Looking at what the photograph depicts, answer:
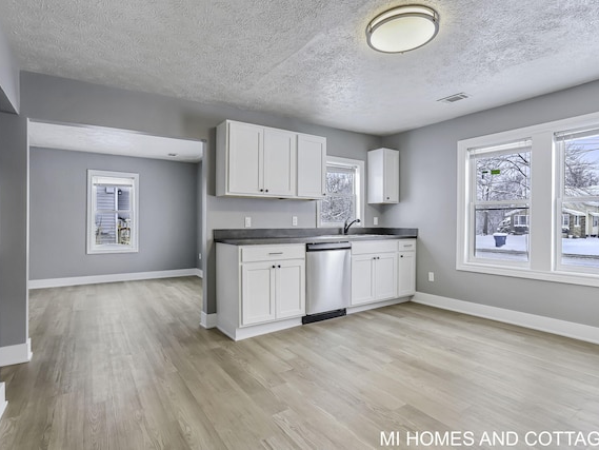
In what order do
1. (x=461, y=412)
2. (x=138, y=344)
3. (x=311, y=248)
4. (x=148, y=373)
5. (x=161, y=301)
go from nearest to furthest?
(x=461, y=412) < (x=148, y=373) < (x=138, y=344) < (x=311, y=248) < (x=161, y=301)

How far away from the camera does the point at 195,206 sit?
24.4 feet

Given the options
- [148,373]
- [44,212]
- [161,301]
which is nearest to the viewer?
[148,373]

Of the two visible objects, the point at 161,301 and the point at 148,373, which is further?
the point at 161,301

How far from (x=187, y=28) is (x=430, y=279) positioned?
13.5 ft

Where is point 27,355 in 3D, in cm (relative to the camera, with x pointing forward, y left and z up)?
(285, 231, -111)

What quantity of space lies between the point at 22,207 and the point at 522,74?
4544 mm

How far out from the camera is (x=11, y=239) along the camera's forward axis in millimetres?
2830

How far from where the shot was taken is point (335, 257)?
398cm

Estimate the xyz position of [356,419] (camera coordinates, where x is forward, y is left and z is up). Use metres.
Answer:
(1.99, -0.33, -1.15)

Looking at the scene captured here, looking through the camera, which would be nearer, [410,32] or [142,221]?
[410,32]

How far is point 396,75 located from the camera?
3.07 m

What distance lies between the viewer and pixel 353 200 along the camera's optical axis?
16.9 ft

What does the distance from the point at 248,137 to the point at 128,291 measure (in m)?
3.66

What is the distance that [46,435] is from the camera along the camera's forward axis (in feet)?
6.04

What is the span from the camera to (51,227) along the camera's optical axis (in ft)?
19.8

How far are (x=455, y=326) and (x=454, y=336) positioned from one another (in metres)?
0.39

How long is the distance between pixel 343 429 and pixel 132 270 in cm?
606

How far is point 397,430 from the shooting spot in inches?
74.0

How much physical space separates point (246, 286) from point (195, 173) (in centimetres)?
476

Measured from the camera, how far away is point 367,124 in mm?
4684

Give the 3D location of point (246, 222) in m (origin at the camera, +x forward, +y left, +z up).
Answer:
(4.12, 0.64, 0.03)
